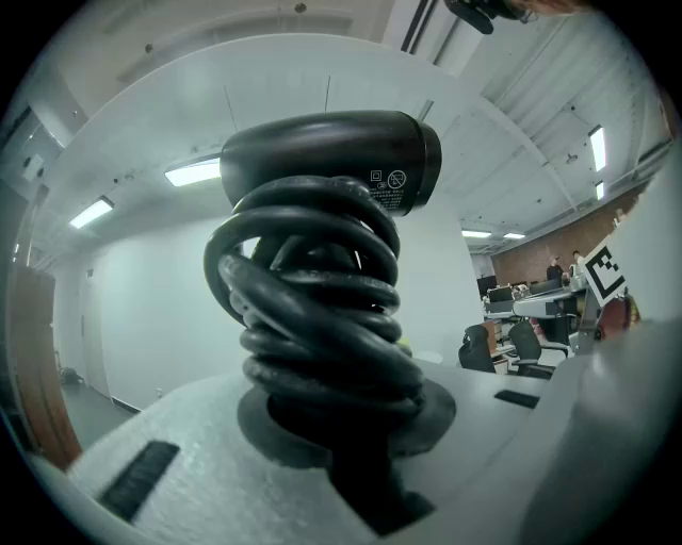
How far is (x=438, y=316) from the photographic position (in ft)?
4.903

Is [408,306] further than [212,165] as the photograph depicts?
Yes

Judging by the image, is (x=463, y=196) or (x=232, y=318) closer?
(x=232, y=318)

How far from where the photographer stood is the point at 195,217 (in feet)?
4.399

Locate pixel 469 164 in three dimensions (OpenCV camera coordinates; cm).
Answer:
(164.3, -137.5, 149.8)

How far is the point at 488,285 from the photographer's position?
14.118ft

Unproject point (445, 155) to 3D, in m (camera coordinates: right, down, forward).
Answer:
(1.218, -1.346, 1.428)

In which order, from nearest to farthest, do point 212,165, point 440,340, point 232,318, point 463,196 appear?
point 212,165 < point 232,318 < point 440,340 < point 463,196

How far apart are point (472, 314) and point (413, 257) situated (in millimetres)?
1054

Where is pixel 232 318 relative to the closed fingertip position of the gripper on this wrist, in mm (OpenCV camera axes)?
(-928, 351, 1078)

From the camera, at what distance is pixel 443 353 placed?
1401 mm

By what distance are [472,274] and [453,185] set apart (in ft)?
4.311

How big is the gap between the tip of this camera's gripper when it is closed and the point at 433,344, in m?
1.736

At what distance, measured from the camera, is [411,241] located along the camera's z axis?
1.667 m

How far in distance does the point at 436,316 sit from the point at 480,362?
0.610 meters

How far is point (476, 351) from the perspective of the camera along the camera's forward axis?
1.015m

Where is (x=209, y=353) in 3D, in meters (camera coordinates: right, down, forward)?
(-1.144, 0.720, 1.072)

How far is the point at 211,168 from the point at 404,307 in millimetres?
2015

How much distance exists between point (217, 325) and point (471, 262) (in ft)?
9.534

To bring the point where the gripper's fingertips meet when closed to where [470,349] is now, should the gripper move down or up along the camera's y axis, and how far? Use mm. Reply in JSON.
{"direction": "down", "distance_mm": 578}

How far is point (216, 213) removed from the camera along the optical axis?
1393 mm

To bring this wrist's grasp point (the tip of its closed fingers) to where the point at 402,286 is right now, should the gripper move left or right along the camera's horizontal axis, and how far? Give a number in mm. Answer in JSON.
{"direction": "right", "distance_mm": 591}

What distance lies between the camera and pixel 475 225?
3.157 metres

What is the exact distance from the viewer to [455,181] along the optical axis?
182.8 centimetres

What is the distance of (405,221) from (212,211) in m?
2.139

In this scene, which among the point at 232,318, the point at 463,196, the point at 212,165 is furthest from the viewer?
the point at 463,196

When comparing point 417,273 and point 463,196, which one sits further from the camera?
point 463,196
